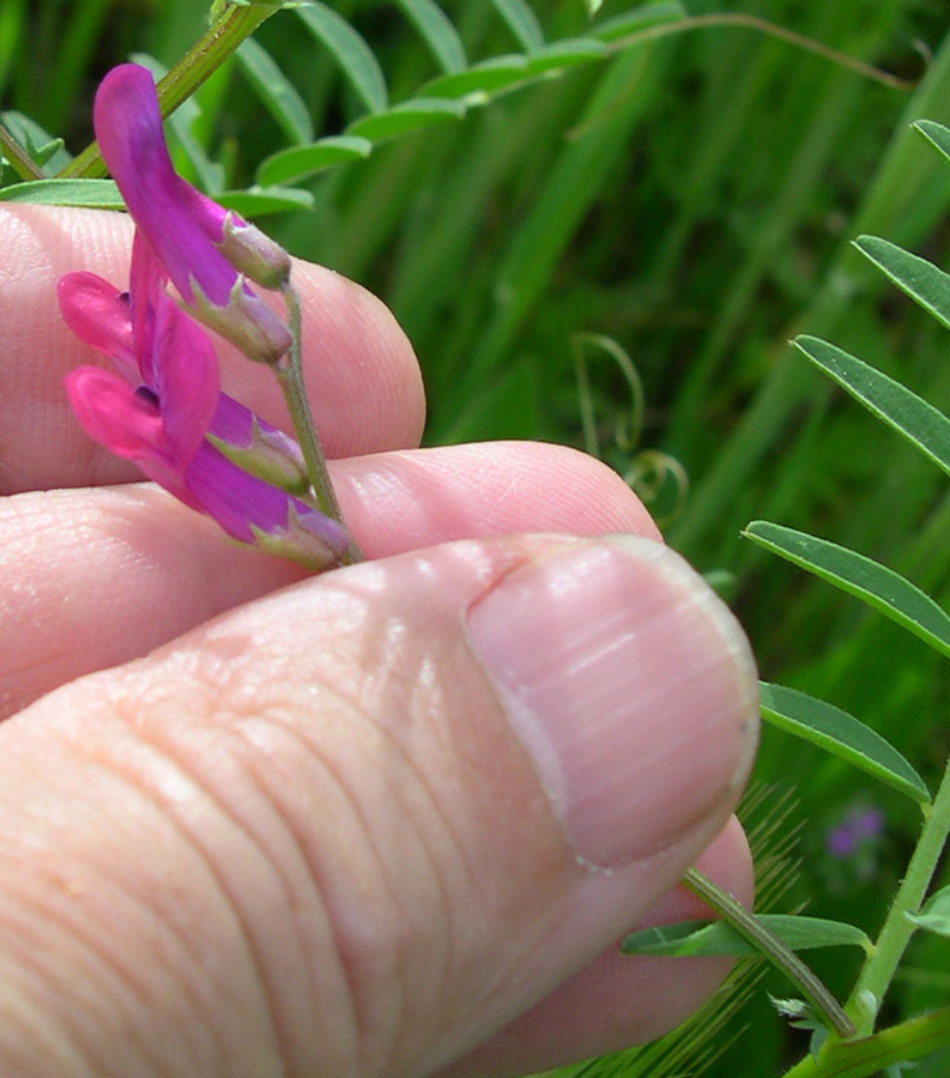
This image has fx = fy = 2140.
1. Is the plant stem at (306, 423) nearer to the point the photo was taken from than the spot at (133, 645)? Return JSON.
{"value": true}
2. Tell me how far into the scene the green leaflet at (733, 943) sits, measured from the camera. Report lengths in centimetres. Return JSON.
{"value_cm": 13}
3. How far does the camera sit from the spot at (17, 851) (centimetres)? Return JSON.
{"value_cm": 11}
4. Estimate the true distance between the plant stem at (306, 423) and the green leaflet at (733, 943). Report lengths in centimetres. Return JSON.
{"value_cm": 4}
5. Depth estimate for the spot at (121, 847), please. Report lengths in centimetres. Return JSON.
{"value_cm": 11}
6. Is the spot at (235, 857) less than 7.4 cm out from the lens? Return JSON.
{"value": false}
